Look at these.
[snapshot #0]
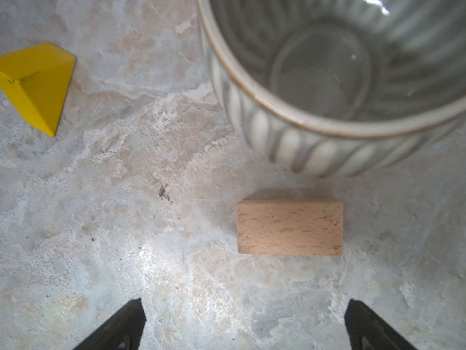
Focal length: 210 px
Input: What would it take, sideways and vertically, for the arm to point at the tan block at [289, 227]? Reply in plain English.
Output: The move is 2.9 centimetres to the right and 1.8 centimetres up.
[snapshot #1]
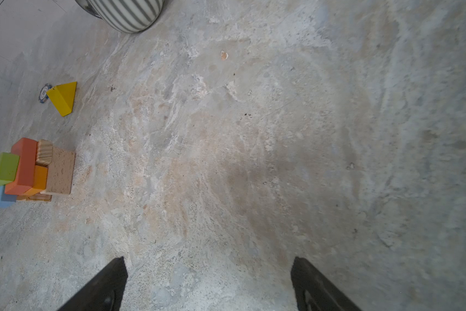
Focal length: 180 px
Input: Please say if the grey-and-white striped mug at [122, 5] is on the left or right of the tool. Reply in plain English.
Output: I'm going with left.
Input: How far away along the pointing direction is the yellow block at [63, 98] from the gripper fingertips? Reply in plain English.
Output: Still 25.5 centimetres.
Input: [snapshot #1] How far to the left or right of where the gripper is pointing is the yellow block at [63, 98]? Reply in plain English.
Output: 23.1 centimetres to the left, approximately.
